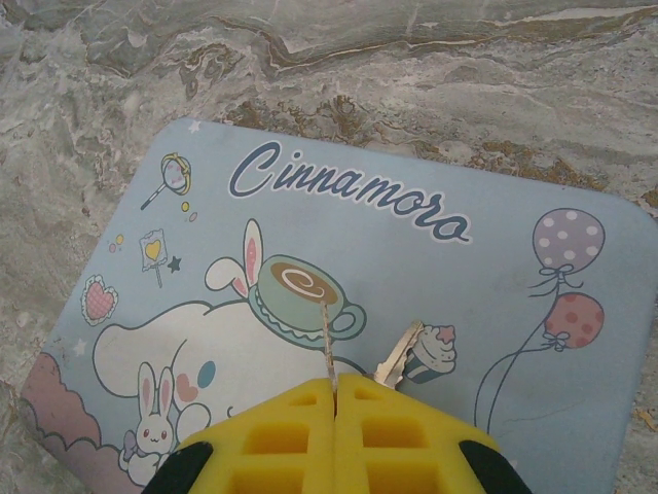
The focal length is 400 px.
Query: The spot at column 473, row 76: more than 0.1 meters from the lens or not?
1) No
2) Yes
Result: 2) Yes
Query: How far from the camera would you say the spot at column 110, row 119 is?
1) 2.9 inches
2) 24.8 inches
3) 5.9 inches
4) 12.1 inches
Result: 4) 12.1 inches
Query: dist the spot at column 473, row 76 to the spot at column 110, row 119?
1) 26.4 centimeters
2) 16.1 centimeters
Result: 1) 26.4 centimeters
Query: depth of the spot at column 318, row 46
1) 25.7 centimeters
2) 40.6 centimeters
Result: 1) 25.7 centimeters
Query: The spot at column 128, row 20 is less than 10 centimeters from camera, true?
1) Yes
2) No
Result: 2) No
